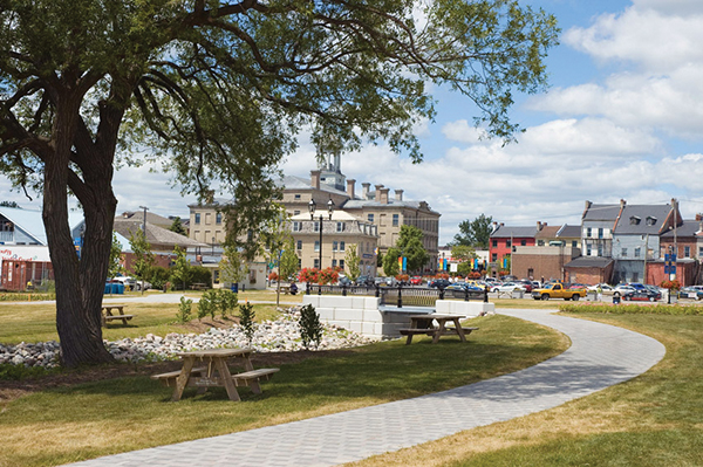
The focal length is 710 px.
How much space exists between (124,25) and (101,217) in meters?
4.71

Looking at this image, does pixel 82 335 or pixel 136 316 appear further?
pixel 136 316

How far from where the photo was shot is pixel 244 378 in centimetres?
1099

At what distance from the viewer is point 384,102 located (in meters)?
16.2

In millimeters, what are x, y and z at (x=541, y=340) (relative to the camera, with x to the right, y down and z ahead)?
(5251, 2941, 19625)

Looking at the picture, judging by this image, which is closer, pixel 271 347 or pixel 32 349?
pixel 32 349

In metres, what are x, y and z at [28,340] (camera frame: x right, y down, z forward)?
(-9.26, 3.06, 20.42)

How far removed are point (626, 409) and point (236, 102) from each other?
1238 centimetres

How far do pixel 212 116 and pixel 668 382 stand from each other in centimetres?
1268

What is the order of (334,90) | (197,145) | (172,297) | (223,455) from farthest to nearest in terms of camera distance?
(172,297), (197,145), (334,90), (223,455)

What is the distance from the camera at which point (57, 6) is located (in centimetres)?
1335

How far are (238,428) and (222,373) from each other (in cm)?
230

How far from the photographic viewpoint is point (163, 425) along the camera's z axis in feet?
29.7

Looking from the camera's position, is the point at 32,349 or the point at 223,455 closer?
the point at 223,455

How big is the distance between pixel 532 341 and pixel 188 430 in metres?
12.7

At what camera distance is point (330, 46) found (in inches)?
623

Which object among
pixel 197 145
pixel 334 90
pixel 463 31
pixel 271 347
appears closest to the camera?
pixel 463 31

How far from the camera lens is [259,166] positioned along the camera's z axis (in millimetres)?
18125

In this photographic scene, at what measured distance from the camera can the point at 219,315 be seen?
29969 millimetres

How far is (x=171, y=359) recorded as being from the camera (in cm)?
1838

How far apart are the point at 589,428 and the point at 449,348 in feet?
34.1

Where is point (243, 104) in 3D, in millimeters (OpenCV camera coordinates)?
(-2808, -3339, 18438)

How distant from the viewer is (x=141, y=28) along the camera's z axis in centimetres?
1295
